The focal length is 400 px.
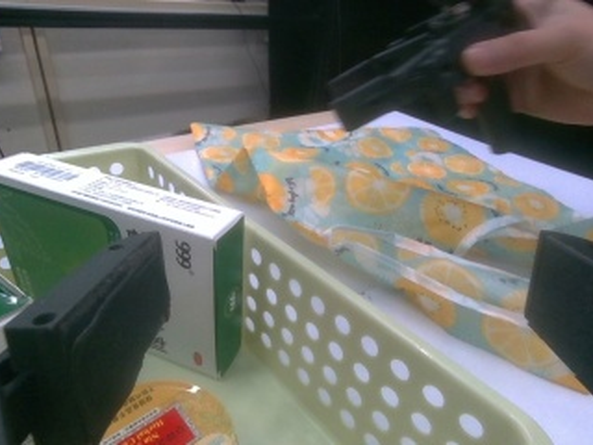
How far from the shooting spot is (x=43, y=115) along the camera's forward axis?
1.36 meters

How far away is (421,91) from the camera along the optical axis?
0.27m

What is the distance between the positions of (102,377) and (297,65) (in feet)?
5.49

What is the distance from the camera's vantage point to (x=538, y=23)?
0.25 meters

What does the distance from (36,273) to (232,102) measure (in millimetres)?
1681

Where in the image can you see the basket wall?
(302, 279)

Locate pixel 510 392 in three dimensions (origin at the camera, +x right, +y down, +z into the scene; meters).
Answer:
(0.125, 0.099, 0.230)

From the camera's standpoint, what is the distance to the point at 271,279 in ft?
0.66

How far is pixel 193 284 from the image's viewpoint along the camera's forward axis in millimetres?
189

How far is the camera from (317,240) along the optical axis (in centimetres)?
32.0

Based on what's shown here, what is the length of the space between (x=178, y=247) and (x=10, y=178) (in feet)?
0.33

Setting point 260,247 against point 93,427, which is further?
point 260,247

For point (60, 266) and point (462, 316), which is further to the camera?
point (462, 316)

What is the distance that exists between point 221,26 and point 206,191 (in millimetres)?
1127

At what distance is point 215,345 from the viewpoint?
0.674 ft

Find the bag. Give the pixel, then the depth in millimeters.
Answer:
[414, 195], 344 millimeters

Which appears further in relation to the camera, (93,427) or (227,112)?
(227,112)

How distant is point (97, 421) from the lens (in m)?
0.07

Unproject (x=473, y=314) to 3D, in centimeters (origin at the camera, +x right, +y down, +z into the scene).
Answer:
(11.9, 6.2, 26.6)
